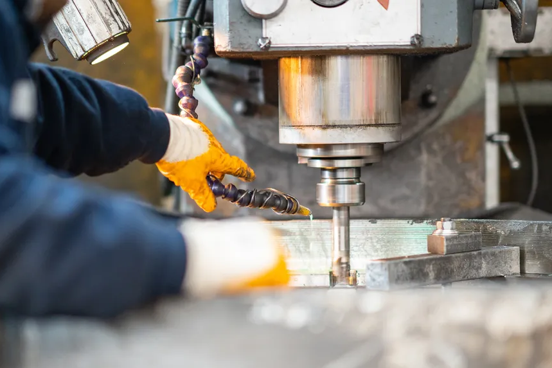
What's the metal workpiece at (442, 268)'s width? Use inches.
About 2.0 inches.
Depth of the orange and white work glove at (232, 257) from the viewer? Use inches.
About 61.5 inches.
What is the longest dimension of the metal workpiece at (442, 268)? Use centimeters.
About 28.3 centimeters.
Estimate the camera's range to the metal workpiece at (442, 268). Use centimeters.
About 203.5 centimeters.
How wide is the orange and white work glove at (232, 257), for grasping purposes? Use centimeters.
About 10.7 centimeters.
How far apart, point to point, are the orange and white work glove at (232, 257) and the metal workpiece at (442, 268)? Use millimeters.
About 615 millimeters.
